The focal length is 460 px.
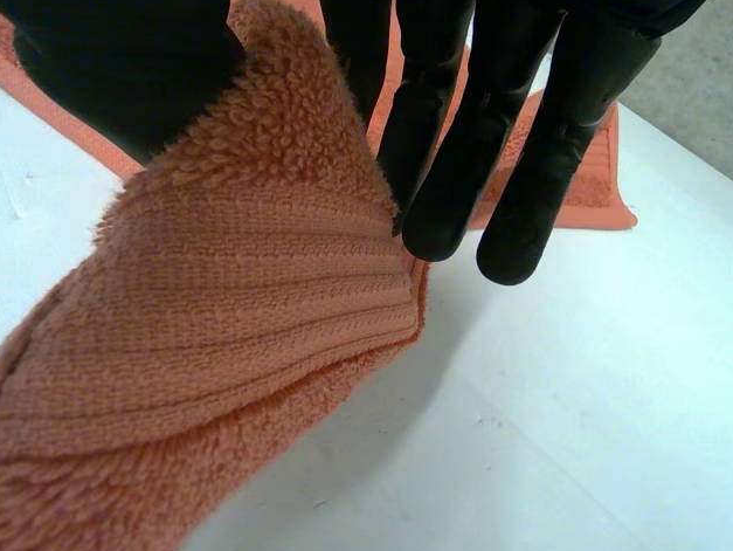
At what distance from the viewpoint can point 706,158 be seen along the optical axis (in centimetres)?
54.2

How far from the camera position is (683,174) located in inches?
18.89

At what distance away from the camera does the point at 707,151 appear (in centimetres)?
53.9

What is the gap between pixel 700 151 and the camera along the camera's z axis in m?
0.543

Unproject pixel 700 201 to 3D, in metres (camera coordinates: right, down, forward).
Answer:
(0.333, -0.073, 0.454)

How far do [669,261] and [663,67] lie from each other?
302 millimetres

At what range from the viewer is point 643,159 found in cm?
46.8

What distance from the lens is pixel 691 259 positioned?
1.244ft

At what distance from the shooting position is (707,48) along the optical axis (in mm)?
503

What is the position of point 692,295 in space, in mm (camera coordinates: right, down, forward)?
(249, 15, 349)

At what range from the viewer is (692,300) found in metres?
0.345

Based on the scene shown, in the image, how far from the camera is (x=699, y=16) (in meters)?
0.495

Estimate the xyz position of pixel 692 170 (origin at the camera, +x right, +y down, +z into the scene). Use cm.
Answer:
(35.5, -11.5, 49.6)
